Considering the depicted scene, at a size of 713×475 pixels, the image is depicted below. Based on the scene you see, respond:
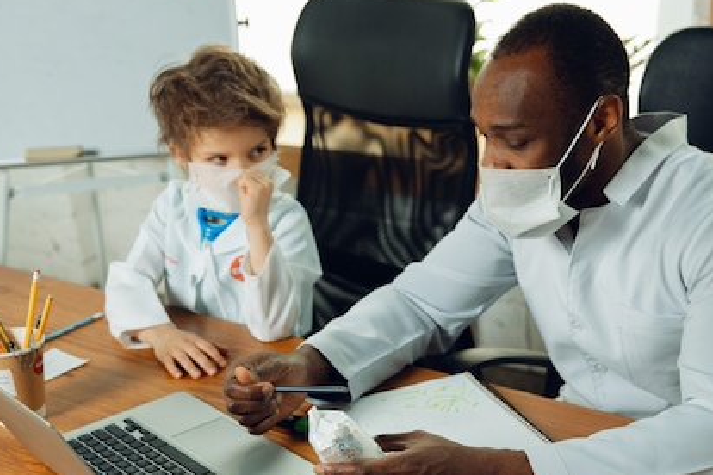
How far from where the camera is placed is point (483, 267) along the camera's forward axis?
1645mm

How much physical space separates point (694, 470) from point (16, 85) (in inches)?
94.0

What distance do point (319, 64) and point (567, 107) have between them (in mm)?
869

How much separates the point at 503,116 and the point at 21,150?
79.3 inches

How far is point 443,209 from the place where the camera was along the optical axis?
2062 millimetres

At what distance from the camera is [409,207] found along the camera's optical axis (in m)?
2.11

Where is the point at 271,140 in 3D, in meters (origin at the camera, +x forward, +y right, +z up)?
(1.84, -0.14, 0.17)

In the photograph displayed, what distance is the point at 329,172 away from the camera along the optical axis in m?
2.22

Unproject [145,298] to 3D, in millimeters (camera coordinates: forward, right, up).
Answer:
(1697, -332, -96)

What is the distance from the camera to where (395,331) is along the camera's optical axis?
5.13ft

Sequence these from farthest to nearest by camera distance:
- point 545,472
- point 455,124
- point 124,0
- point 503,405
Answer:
1. point 124,0
2. point 455,124
3. point 503,405
4. point 545,472

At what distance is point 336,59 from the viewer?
211cm

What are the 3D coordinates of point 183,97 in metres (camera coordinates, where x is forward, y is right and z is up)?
(1.81, -0.29, 0.23)

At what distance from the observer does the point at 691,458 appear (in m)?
1.13

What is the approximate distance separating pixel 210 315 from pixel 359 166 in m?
0.51

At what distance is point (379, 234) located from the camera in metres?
2.15

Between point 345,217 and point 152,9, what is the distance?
1.12 meters

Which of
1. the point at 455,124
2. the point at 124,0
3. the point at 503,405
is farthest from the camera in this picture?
the point at 124,0

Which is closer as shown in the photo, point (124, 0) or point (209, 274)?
point (209, 274)

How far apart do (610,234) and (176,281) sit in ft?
2.62

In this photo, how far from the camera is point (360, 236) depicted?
2176 mm

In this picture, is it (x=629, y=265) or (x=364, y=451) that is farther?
(x=629, y=265)
